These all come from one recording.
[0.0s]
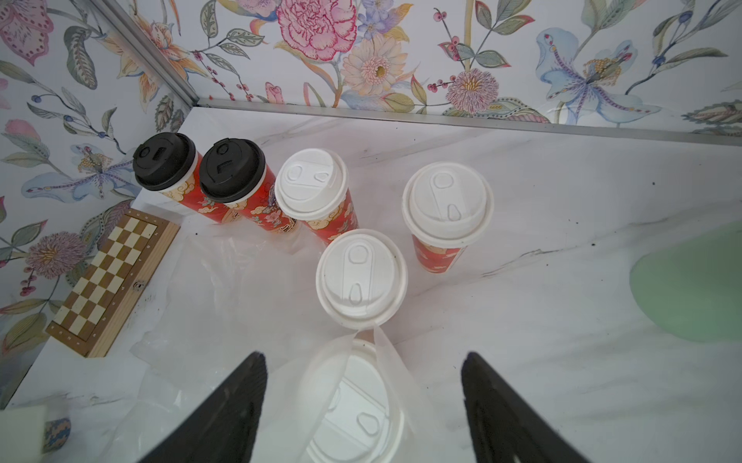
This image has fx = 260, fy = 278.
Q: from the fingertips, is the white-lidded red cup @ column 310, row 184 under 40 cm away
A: yes
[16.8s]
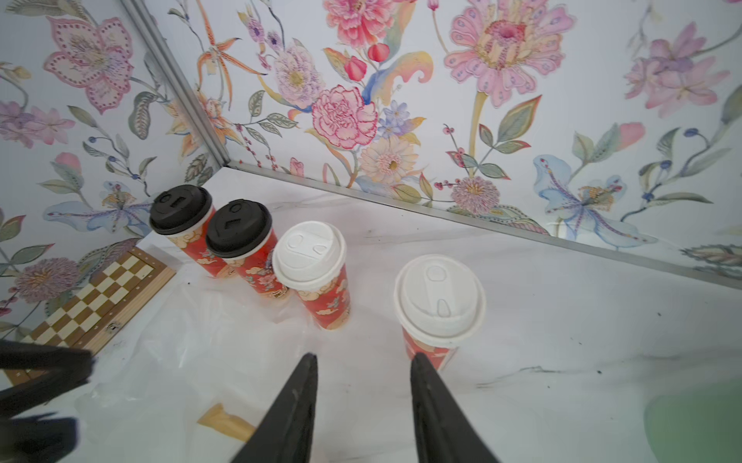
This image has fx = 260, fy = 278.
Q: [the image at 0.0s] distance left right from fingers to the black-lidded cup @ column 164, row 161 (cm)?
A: 27 left
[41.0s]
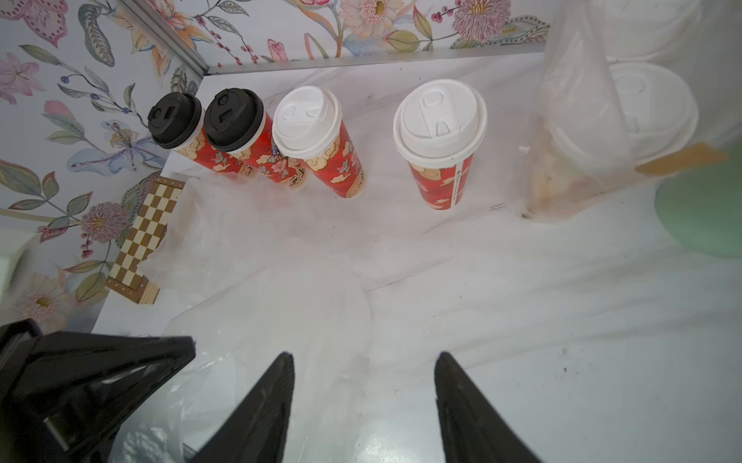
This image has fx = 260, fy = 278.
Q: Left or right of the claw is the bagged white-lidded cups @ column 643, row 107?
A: right
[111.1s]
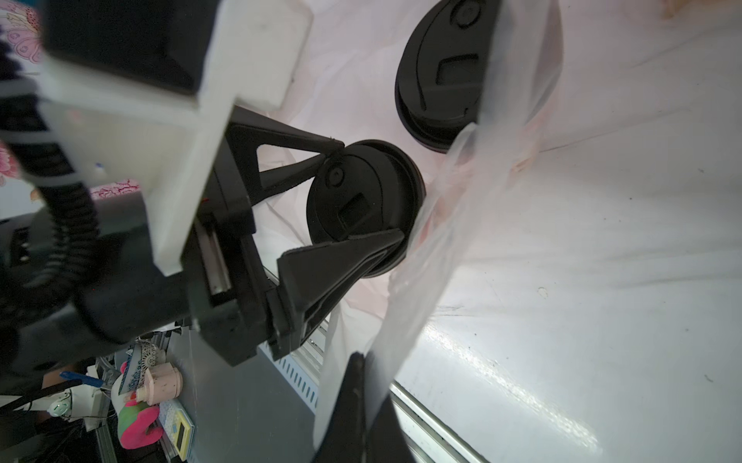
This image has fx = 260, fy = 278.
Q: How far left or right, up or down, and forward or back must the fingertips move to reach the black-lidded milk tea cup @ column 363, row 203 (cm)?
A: 0 left / 3 up / 9 forward
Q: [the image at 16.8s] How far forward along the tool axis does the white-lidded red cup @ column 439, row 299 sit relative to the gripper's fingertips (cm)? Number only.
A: 13
